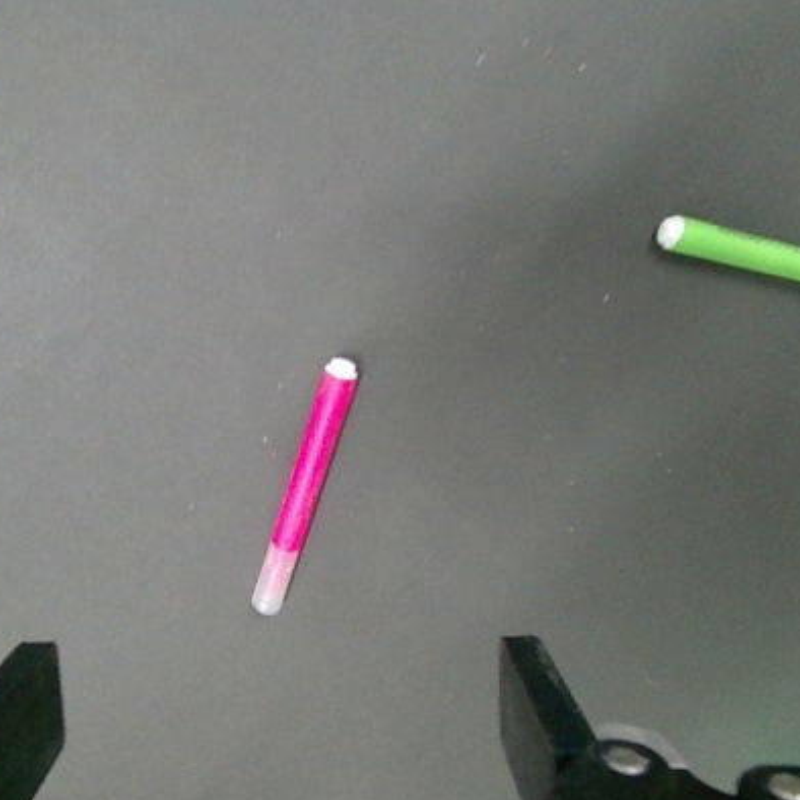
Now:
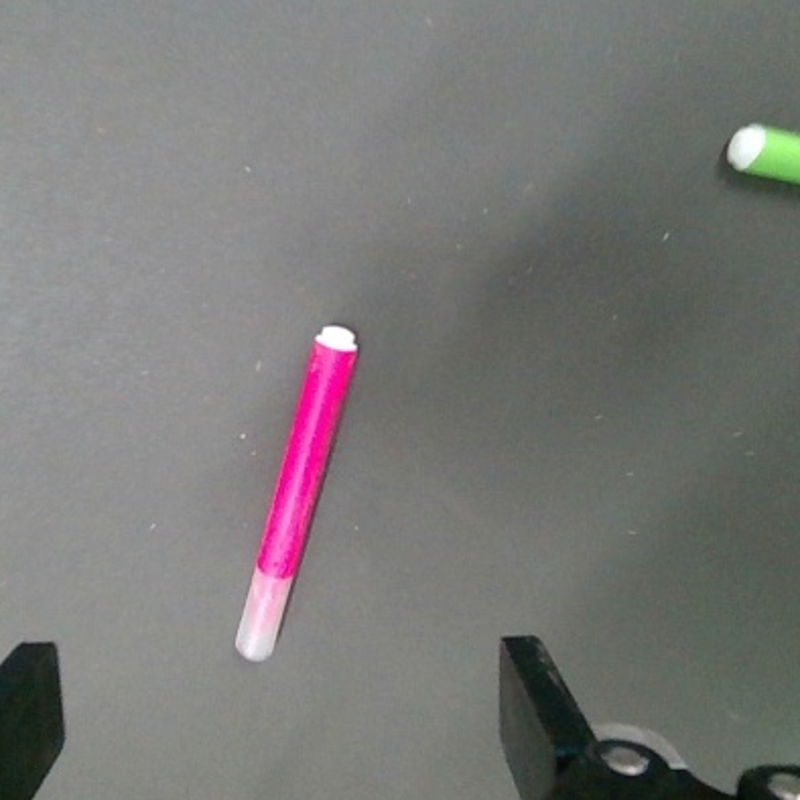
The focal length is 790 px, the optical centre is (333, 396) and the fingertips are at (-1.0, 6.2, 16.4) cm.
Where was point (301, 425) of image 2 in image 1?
[311, 434]
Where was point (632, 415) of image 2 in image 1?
[576, 436]
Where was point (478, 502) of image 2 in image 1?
[450, 499]
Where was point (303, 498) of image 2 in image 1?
[310, 490]
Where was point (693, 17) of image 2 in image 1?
[633, 128]
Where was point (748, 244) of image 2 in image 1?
[673, 306]
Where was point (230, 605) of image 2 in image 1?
[247, 569]
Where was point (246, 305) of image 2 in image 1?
[272, 338]
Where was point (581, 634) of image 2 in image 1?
[532, 609]
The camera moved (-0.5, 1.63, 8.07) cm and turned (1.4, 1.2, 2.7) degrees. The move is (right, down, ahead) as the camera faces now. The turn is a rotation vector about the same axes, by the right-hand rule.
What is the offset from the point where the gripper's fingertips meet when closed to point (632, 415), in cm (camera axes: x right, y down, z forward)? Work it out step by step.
Match in image 1: (576, 436)
Lens distortion: small
Corrected for the turn = (576, 436) rotated by (-1.4, -1.2, -2.7) degrees = (560, 444)
Disparity in x = 560 - 632 = -72 px
Pixels from centre = 560 - 333 = 227 px
Depth = (focal length * move right - pixels from centre * move ahead) / disparity = (790 * (-0.5) - 227 * 8.07) / (-72) = (-395 - 1831.89) / (-72) = -2226.89 / (-72) = 30.9 cm
Right of the camera = (x - centre x) * depth / focal length = (632 - 333) * 30.9 / 790 = 11.7 cm
Down from the camera = (y - centre y) * depth / focal length = (415 - 396) * 30.9 / 790 = 0.7 cm
From the fingertips = (right, down, depth) - fingertips = (11.7, 0.7, 30.9) - (-1.0, 6.2, 16.4) = (12.7, -5.5, 14.5) cm
Would closing now pinch that exact spot? no
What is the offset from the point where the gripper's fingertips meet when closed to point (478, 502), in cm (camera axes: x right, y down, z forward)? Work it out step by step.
Match in image 1: (450, 499)
Lens distortion: small
Corrected for the turn = (450, 499) rotated by (-1.4, -1.2, -2.7) degrees = (439, 513)
Disparity in x = 439 - 478 = -39 px
Pixels from centre = 439 - 333 = 106 px
Depth = (focal length * move right - pixels from centre * move ahead) / disparity = (790 * (-0.5) - 106 * 8.07) / (-39) = (-395 - 855.42) / (-39) = -1250.42 / (-39) = 32.1 cm
Right of the camera = (x - centre x) * depth / focal length = (478 - 333) * 32.1 / 790 = 5.9 cm
Down from the camera = (y - centre y) * depth / focal length = (502 - 396) * 32.1 / 790 = 4.3 cm
From the fingertips = (right, down, depth) - fingertips = (5.9, 4.3, 32.1) - (-1.0, 6.2, 16.4) = (6.9, -1.9, 15.7) cm
Would closing now pinch that exact spot? no
